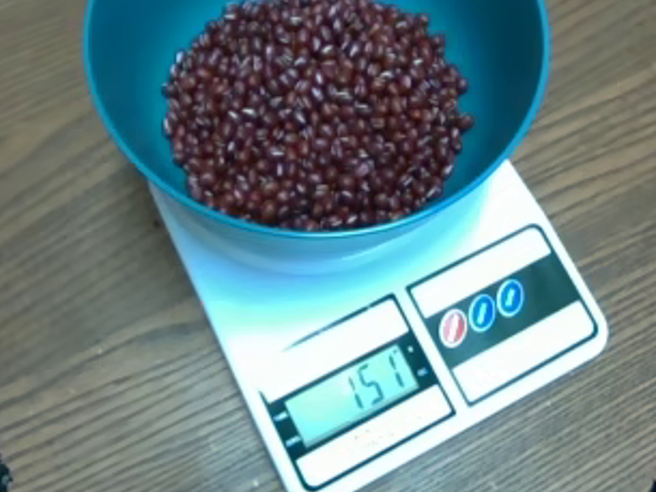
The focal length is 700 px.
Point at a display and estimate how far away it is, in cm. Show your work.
Location: (377, 381)
Edges: (295, 423), (408, 365)
Apparent size = sqrt((408 - 295)**2 + (423 - 365)**2) = 127 px
Physical size ~ 5.1 cm
Distance = focal length * physical size / apparent size = 700 * 5.1 / 127 = 28.1 cm
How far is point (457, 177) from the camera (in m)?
0.285
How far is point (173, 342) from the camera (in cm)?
30.6
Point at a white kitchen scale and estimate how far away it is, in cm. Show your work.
Location: (392, 342)
Edges: (224, 354), (537, 206)
Apparent size = sqrt((537 - 224)**2 + (354 - 206)**2) = 346 px
Physical size ~ 15.1 cm
Distance = focal length * physical size / apparent size = 700 * 15.1 / 346 = 30.5 cm
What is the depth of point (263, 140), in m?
0.284
